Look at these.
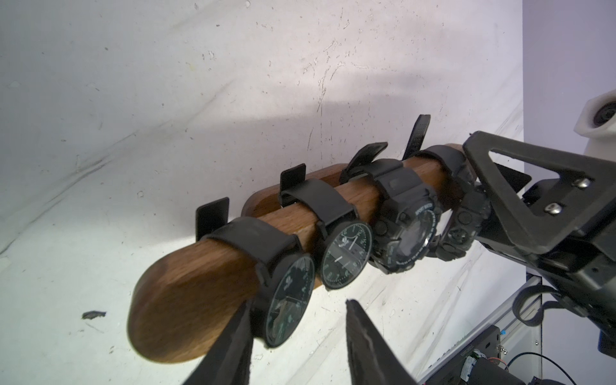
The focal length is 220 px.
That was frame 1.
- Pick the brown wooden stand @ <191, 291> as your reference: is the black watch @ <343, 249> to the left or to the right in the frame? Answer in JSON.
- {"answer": "right"}
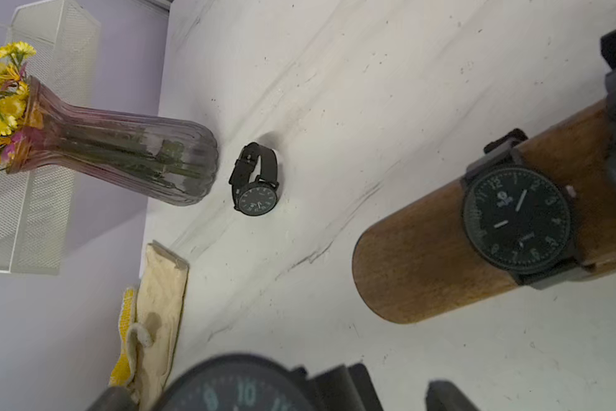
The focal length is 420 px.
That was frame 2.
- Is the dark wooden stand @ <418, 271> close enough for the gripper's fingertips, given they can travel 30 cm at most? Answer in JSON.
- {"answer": true}
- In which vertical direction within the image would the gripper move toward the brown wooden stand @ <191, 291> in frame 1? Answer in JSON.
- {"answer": "up"}
